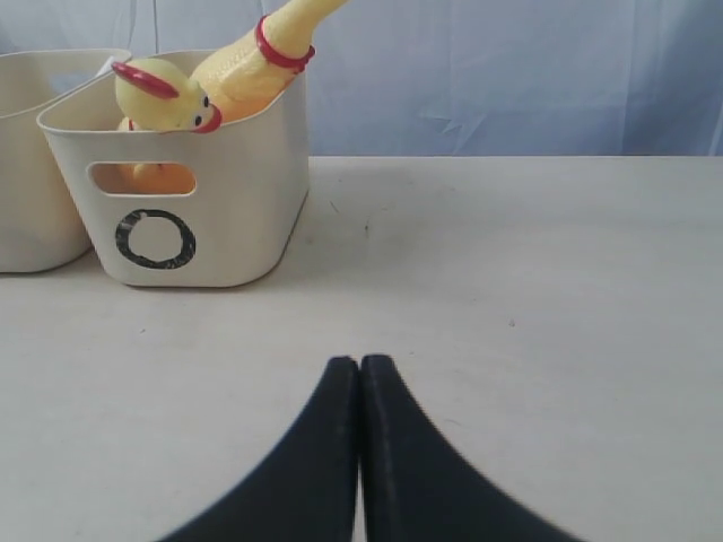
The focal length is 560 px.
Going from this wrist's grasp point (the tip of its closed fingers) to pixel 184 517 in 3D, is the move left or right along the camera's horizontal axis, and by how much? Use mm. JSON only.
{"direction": "left", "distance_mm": 92}

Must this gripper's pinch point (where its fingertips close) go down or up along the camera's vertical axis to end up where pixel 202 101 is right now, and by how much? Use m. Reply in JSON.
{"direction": "up", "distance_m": 0.111}

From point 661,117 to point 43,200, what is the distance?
0.703 meters

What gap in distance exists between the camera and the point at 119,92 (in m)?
0.293

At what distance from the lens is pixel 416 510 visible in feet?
0.212

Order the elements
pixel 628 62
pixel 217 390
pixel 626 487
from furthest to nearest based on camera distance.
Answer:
pixel 628 62, pixel 217 390, pixel 626 487

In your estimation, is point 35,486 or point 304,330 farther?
point 304,330

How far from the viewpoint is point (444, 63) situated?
2.370 ft

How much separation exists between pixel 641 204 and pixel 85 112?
51.7 cm

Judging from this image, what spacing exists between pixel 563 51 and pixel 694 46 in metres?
0.148

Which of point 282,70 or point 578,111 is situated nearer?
point 282,70

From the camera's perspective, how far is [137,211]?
419 millimetres

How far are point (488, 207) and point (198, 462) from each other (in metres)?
0.366

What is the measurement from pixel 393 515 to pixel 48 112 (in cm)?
46.0

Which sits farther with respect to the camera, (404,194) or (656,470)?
(404,194)

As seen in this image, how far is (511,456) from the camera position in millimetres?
316

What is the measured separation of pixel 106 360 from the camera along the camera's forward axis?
1.317 ft

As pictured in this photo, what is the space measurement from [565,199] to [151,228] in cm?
39.5

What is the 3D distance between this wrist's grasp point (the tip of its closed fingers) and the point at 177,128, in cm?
22.9

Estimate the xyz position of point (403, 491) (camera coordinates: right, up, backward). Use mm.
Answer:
(5, -30, -69)

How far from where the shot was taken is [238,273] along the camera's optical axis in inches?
17.90

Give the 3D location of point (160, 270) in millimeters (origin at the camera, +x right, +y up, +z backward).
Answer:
(-161, -17, -453)

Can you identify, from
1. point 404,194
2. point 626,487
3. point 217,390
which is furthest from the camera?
point 404,194

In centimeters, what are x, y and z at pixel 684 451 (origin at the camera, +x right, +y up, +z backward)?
(18.1, -11.2, -31.3)

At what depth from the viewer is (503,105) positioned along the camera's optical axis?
73.8 cm

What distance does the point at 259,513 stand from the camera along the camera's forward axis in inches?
2.53

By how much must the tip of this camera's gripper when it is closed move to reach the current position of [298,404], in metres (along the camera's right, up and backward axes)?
(-0.039, -0.067, -0.237)
